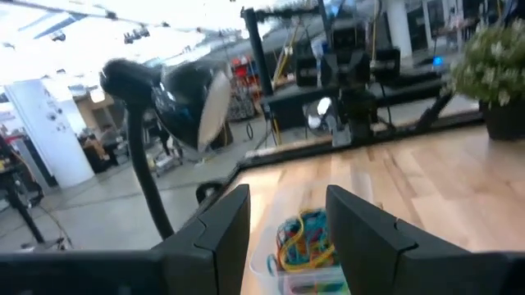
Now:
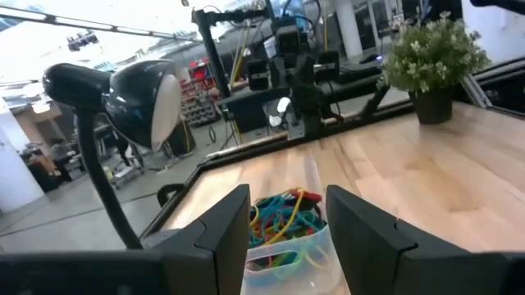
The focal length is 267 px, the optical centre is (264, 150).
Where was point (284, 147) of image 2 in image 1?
[327, 152]
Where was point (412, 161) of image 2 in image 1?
[481, 183]
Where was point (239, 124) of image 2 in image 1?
[279, 123]
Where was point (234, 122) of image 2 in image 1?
[274, 121]
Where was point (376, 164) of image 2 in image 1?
[436, 182]
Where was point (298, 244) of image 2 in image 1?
hidden
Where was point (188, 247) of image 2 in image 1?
on the gripper
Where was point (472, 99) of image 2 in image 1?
out of view
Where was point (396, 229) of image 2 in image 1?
on the gripper
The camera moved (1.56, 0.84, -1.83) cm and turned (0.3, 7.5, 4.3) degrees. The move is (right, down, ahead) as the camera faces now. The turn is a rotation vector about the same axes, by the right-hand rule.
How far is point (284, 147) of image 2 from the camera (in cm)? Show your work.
Match in image 1: (327, 152)
Lens distortion: small
Without the rotation = (327, 152) rotated by (-0.3, -7.5, -4.3) degrees = (291, 150)
Shift in x = 291 − 284 = 7 px, too small to triangulate
Depth by eye ≈ 55.7 cm
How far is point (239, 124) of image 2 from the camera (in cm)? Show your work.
Match in image 1: (279, 123)
Lens distortion: small
Without the rotation = (279, 123) rotated by (-0.3, -7.5, -4.3) degrees = (242, 125)
Shift in x = 242 − 239 = 3 px, too small to triangulate
Depth by eye ≈ 78.9 cm
